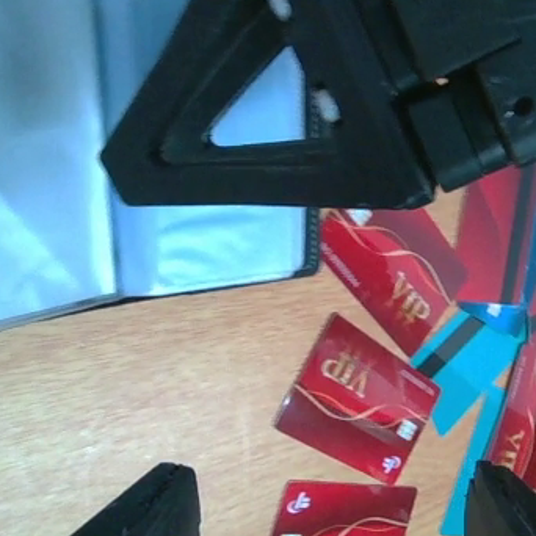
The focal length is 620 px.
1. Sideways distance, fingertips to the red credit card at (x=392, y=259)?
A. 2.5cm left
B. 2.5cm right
B. 2.5cm right
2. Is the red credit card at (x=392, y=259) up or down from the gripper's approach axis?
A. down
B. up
A. down
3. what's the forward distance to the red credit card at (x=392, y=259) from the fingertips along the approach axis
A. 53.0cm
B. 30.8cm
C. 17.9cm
C. 17.9cm
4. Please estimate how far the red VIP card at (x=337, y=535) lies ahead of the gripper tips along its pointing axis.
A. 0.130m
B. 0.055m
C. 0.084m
A. 0.130m
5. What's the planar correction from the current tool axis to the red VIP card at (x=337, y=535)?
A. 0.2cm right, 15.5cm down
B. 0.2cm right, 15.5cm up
A. 0.2cm right, 15.5cm down
